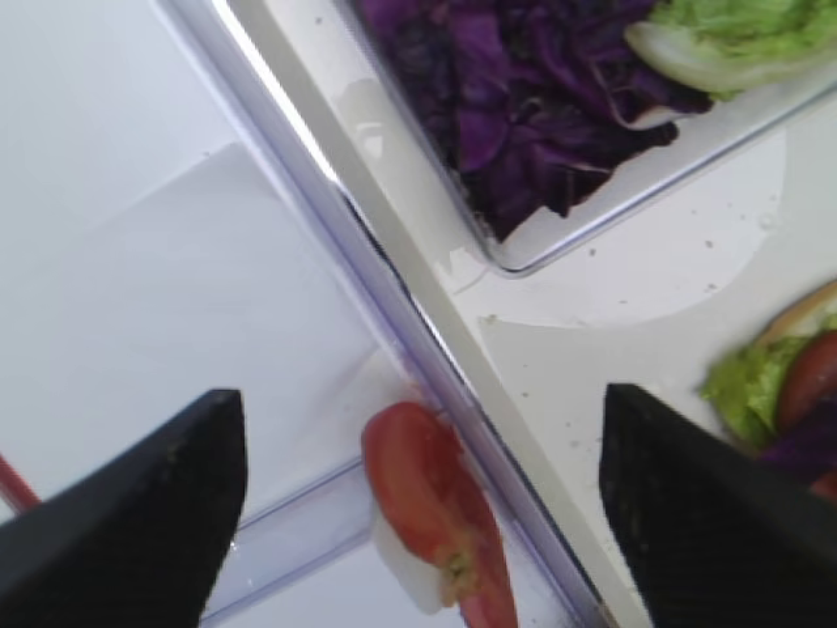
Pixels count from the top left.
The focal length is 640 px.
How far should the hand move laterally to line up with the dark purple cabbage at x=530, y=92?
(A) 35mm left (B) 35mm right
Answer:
B
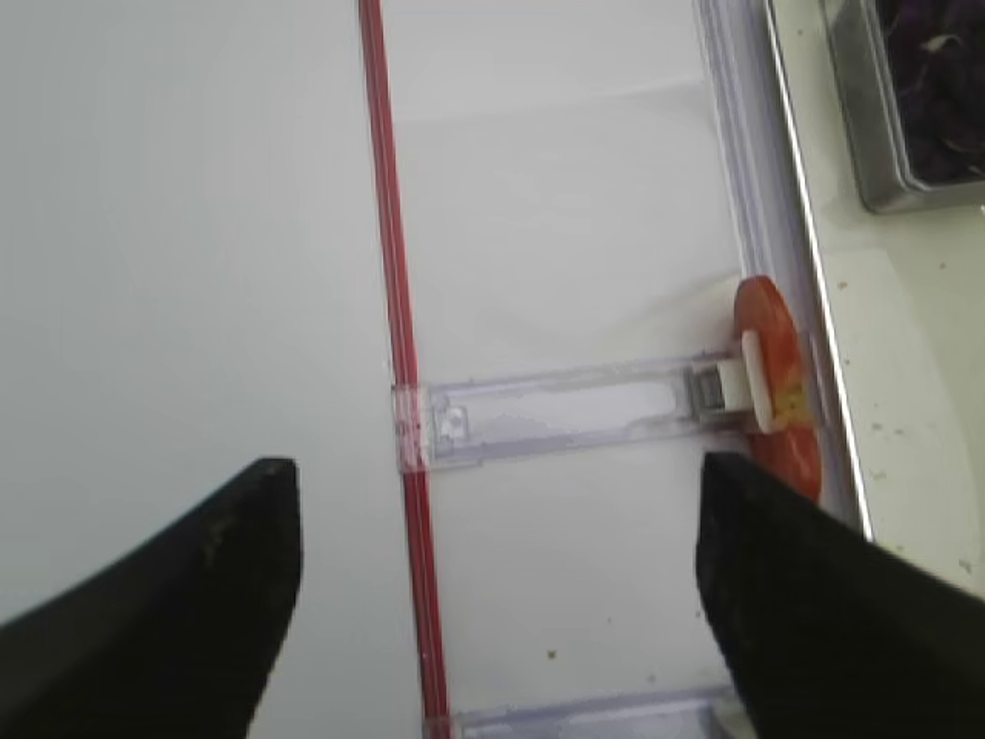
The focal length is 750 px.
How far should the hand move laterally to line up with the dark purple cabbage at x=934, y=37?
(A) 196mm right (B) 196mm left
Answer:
A
